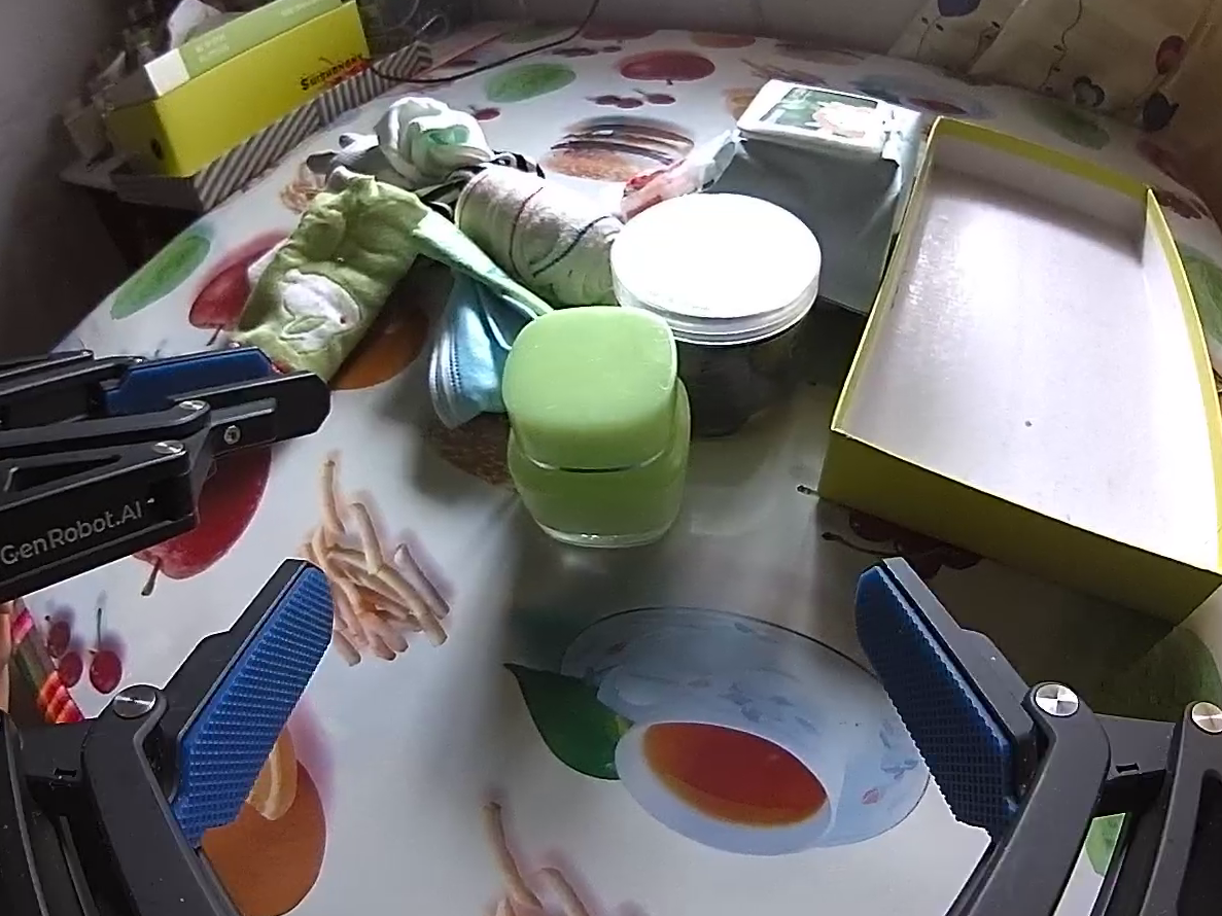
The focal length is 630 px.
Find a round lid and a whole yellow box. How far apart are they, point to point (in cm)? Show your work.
Round lid: pixel (725, 267), depth ~ 19.7 cm
Whole yellow box: pixel (176, 132), depth ~ 46.0 cm
Gap across the image ~ 46.8 cm
Depth gap = 46.0 - 19.7 = 26.3 cm
Straight-line distance = sqrt(gap across the image**2 + depth gap**2) = sqrt(46.8**2 + 26.3**2) = 53.7 cm
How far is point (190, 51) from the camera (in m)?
0.443
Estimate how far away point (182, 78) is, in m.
0.445
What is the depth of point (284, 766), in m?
0.151
